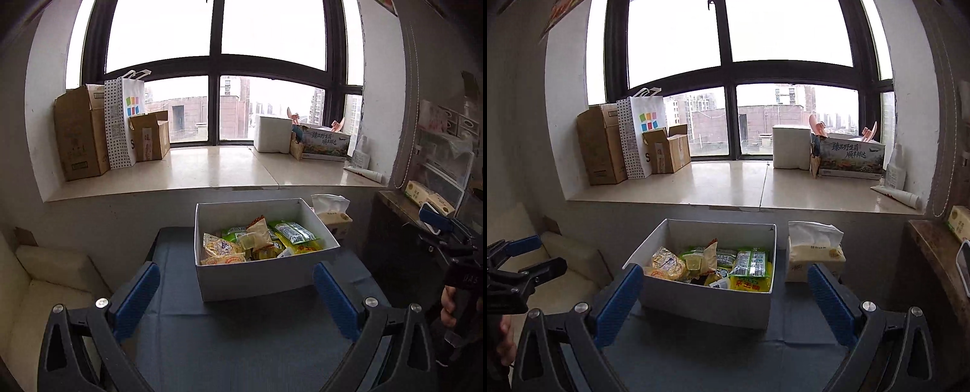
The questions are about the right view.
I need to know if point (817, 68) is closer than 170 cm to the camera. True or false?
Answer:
true
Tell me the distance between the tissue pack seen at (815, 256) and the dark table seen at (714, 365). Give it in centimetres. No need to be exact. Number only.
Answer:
30
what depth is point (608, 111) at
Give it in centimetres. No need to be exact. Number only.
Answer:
73
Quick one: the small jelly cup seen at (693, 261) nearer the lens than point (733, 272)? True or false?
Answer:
false
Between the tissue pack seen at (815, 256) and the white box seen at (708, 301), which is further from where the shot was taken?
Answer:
tissue pack
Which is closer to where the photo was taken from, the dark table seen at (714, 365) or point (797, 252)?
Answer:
dark table seen at (714, 365)
